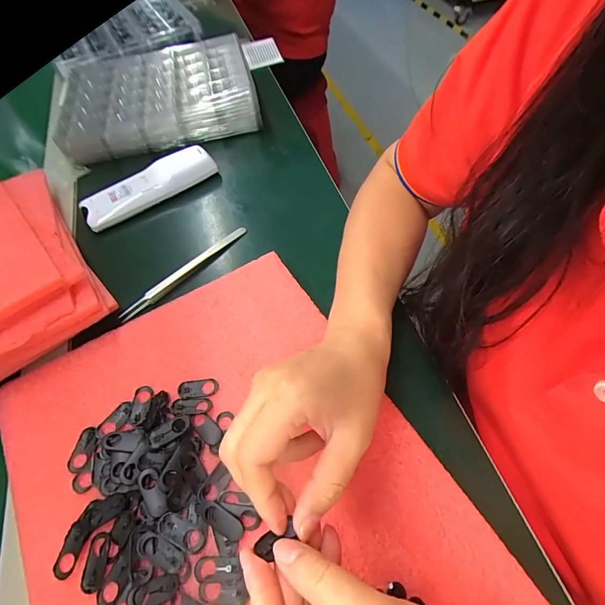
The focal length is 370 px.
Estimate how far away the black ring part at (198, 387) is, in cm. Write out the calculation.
Opposite edges: (177, 391), (219, 386)
Actual size across the view ~ 3.3 cm
Apparent size = sqrt((219 - 177)**2 + (391 - 386)**2) = 42 px
Distance = focal length * actual size / apparent size = 370 * 3.3 / 42 = 29.1 cm
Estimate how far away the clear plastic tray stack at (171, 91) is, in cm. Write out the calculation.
Opposite edges: (56, 123), (254, 83)
Actual size across the view ~ 28.5 cm
Apparent size = sqrt((254 - 56)**2 + (123 - 83)**2) = 202 px
Distance = focal length * actual size / apparent size = 370 * 28.5 / 202 = 52.2 cm
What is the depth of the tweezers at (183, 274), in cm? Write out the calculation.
Opposite edges: (119, 320), (244, 227)
Actual size across the view ~ 15.6 cm
Apparent size = sqrt((244 - 119)**2 + (320 - 227)**2) = 156 px
Distance = focal length * actual size / apparent size = 370 * 15.6 / 156 = 37.0 cm
